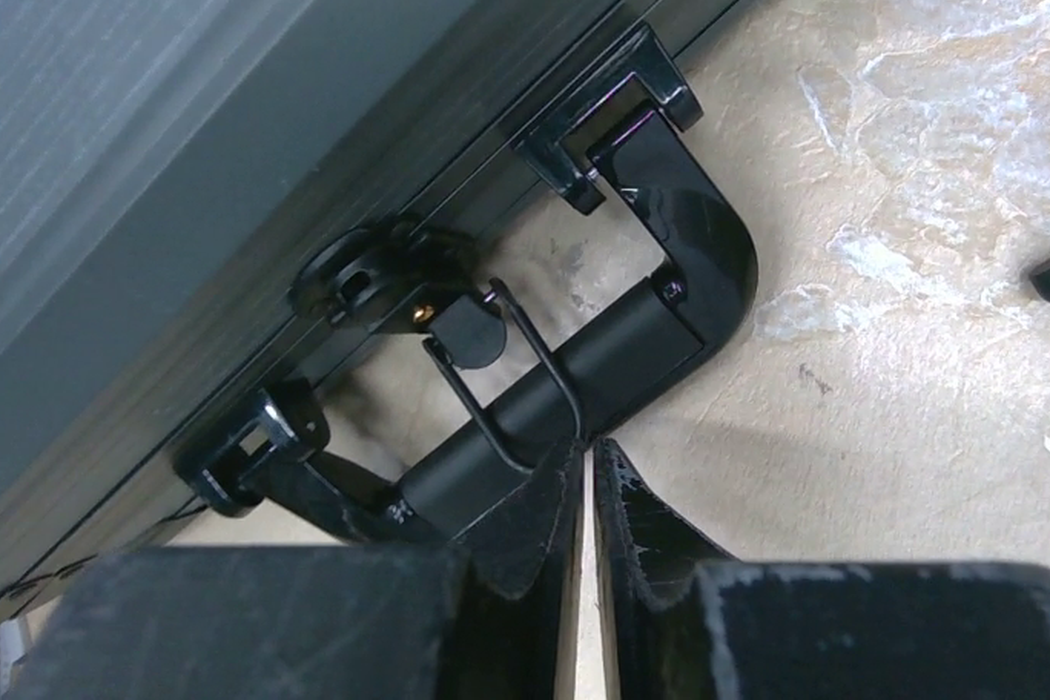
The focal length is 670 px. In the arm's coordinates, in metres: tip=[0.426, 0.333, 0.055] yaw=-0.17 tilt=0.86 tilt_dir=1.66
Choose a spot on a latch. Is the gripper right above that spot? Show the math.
Latch: at (389, 284)
Spot straight below the gripper: (625, 437)
Error right in the image ≈ -0.034 m
Error up in the image ≈ 0.038 m
Image right, in the arm's axes = (cos(yaw), sin(yaw)) = (cos(-0.17), sin(-0.17)) = (0.986, -0.169)
Image up, in the arm's axes = (-sin(yaw), cos(yaw)) = (0.169, 0.986)
Move = error right · image right + error up · image up = -0.034 · (0.986, -0.169) + 0.038 · (0.169, 0.986) = (-0.027, 0.043) m
Goal = tip + move = (0.426, 0.333) + (-0.027, 0.043) = (0.399, 0.376) m
Length of the move = √((-0.027)² + 0.043²) = 0.051 m
Lined up (within 0.02 m)? 0.051 ≥ 0.02, so no
